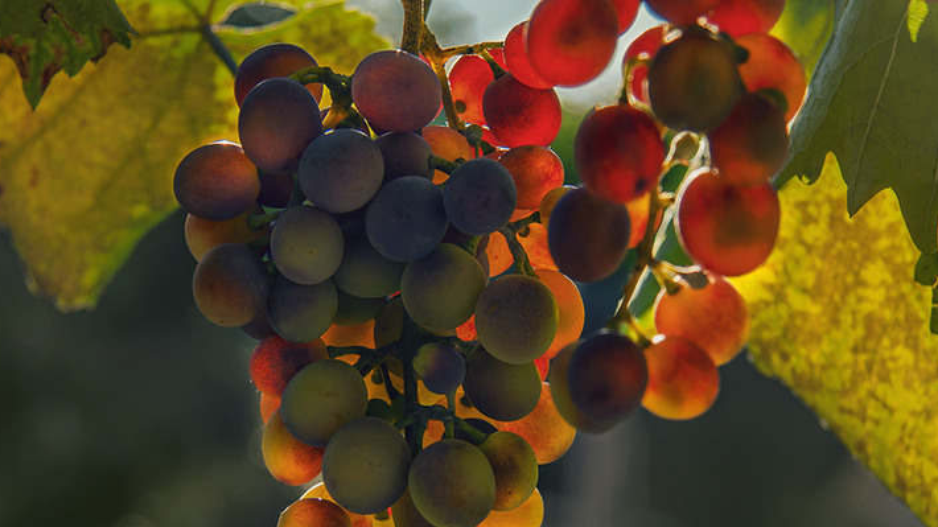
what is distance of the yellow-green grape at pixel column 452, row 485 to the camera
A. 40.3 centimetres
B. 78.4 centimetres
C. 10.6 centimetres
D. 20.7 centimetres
D.
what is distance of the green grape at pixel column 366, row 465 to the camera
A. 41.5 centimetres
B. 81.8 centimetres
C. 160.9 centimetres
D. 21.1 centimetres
D.
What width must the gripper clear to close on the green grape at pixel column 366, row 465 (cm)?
1.3 centimetres
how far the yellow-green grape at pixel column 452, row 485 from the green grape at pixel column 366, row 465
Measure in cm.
1.4 centimetres
